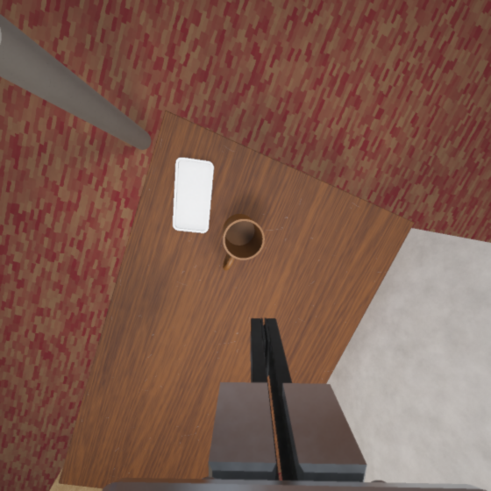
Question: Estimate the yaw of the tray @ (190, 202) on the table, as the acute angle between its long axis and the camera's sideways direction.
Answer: 83°

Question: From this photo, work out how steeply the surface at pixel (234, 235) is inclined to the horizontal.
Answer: 0°

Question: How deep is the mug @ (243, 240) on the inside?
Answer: 3.7 inches

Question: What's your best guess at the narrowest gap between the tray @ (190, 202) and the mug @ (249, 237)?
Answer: 1.2 inches

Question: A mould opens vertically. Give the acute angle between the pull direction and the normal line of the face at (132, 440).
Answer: 0°

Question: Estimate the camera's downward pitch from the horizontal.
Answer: 75°

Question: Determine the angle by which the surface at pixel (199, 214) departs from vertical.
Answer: 90°

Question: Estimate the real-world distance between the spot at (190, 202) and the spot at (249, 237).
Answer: 5.6 inches

